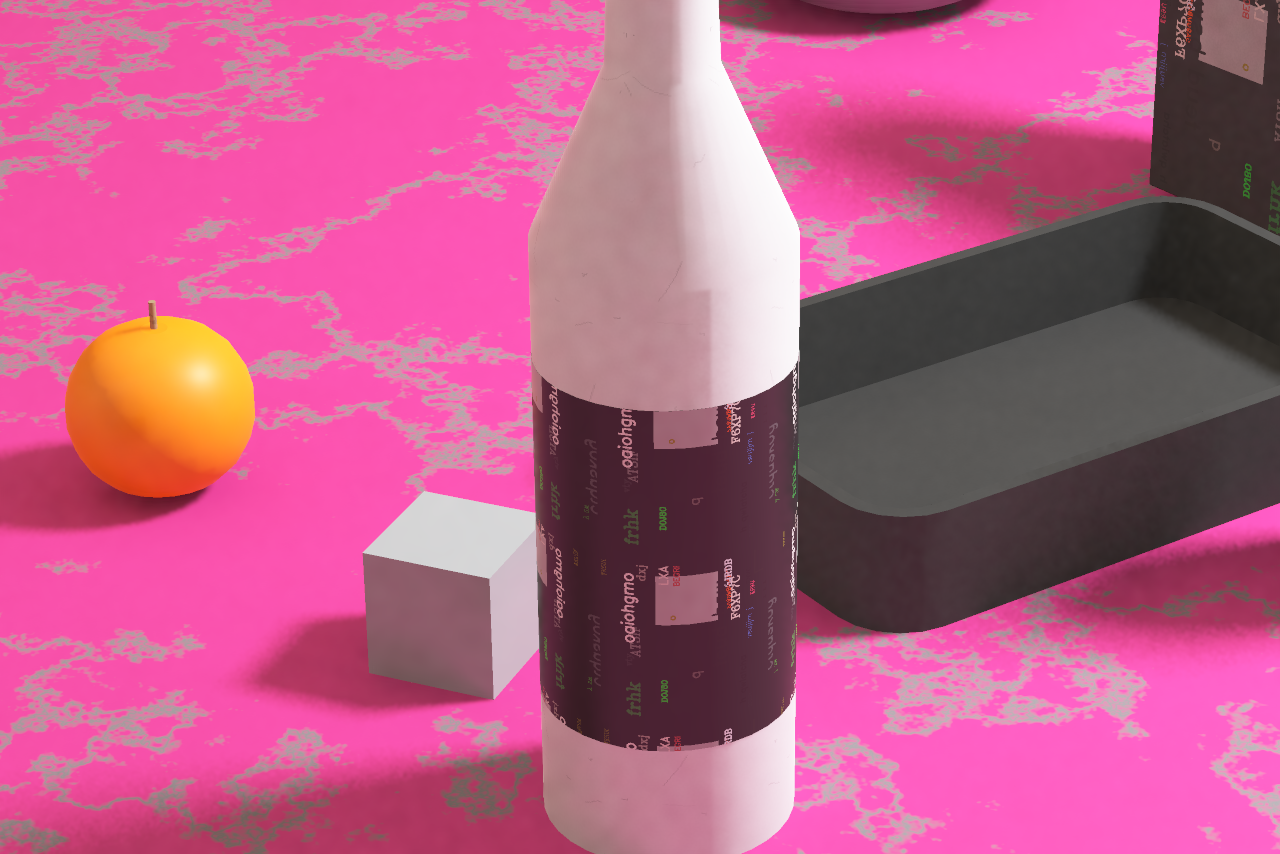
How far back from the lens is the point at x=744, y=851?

approximately 104.5 centimeters

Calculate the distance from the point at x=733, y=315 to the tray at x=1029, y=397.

approximately 35.9 centimeters

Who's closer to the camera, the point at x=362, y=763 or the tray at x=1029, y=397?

the point at x=362, y=763

